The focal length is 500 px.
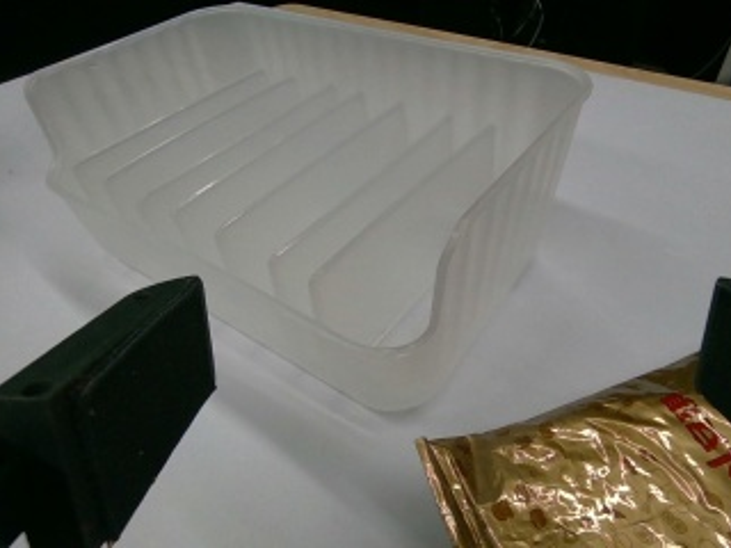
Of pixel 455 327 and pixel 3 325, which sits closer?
pixel 455 327

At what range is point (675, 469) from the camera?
0.141 metres

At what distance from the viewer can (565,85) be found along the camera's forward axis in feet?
0.641

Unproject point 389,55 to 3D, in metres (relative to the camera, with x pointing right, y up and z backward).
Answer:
(0.012, 0.109, -0.247)

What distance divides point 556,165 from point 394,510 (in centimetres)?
14.7

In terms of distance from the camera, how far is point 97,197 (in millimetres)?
234

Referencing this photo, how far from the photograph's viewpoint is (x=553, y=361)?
0.673 ft

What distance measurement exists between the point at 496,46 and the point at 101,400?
19.60 inches

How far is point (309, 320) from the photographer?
17.1 centimetres

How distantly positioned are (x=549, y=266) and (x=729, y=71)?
1531 mm

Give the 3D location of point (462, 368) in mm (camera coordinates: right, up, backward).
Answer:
(41, -40, -208)

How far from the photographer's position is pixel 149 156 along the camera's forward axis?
24.9 cm

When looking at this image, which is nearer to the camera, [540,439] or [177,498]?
[540,439]

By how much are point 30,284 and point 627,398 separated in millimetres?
293

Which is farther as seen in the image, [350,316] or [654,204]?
[654,204]

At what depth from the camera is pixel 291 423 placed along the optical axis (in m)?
0.202

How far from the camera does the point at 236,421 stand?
20.6 cm
